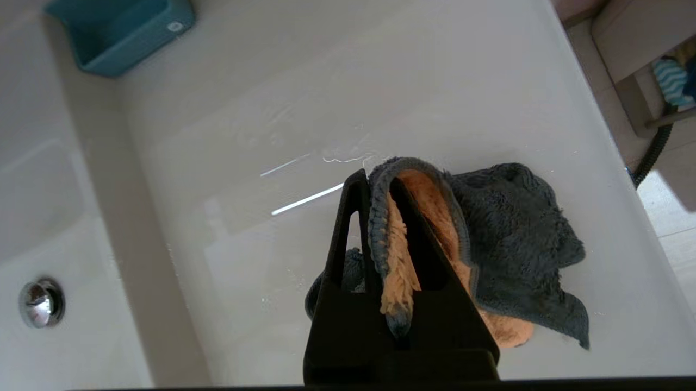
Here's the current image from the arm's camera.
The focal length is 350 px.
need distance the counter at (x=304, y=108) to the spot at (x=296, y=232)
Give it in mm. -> 110 millimetres
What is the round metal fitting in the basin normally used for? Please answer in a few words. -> Closing or draining the basin.
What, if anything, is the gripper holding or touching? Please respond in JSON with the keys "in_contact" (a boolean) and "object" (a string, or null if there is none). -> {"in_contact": true, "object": "grey and orange cloth"}
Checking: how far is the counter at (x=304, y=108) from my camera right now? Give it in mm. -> 310 millimetres
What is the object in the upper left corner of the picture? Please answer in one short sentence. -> It is a teal rectangular container.
